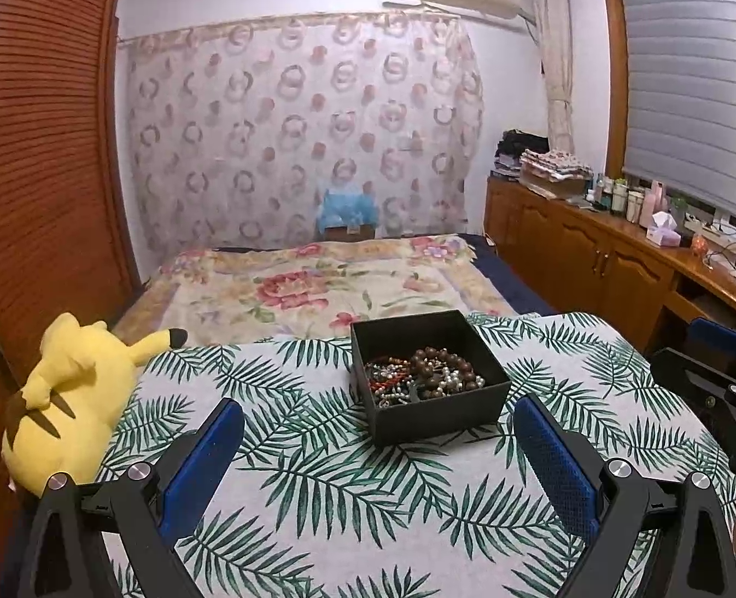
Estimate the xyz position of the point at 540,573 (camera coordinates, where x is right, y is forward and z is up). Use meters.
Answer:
(0.127, 0.163, -0.206)

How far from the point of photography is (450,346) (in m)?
0.392

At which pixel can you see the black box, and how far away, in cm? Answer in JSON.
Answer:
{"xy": [433, 413], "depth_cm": 27.3}

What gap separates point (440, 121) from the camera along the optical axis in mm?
1918

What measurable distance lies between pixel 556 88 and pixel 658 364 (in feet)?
7.483

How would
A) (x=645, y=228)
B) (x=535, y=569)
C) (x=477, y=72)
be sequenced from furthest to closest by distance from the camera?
(x=477, y=72)
(x=645, y=228)
(x=535, y=569)

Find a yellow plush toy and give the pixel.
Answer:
(71, 396)

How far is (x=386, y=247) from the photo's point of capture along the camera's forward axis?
1485 millimetres

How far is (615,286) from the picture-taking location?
117.3 centimetres

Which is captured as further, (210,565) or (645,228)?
(645,228)

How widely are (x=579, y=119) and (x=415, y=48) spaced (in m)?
1.139

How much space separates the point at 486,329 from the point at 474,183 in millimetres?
2015

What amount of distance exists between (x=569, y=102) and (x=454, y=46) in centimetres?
83.1

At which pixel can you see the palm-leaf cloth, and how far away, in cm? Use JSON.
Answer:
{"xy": [326, 507], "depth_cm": 23.2}

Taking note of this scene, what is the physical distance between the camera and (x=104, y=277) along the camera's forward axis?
93.5cm

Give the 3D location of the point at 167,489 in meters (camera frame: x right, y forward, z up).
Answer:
(-0.049, 0.061, -0.046)

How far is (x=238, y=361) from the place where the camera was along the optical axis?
0.391 m

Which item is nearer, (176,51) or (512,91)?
(176,51)

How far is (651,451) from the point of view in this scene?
234mm

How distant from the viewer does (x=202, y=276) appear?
1.233 meters
